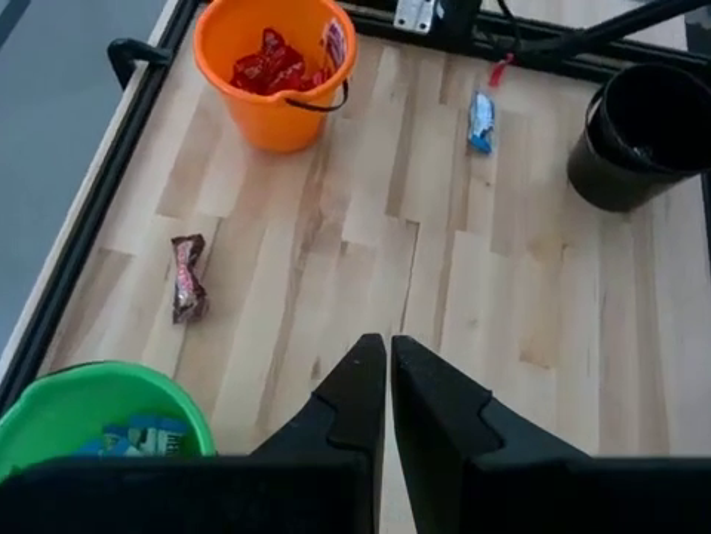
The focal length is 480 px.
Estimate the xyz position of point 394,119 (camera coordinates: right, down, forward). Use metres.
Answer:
(0.051, -0.193, 0.631)

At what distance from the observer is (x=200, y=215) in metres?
0.555

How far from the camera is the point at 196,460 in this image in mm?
35

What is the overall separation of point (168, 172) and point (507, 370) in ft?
1.484

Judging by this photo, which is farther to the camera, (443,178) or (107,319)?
(443,178)

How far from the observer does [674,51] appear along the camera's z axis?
70.3 cm

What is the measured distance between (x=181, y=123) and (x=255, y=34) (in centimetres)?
14.4

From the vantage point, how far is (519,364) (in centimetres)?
52.4

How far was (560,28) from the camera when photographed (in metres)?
0.691

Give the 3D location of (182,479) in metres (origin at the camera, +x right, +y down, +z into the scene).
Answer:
(-0.013, 0.015, 0.034)

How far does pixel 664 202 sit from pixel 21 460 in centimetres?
74.1

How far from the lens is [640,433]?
507mm

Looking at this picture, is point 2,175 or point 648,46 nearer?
point 648,46

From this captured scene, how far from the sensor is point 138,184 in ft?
1.843

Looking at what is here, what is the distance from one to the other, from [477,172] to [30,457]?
0.548 m

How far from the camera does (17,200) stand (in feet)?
4.658

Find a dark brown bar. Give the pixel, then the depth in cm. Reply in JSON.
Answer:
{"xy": [187, 278], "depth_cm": 49.7}

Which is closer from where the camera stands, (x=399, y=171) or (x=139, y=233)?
(x=139, y=233)

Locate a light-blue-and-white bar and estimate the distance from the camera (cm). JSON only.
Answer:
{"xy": [482, 119], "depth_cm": 62.3}
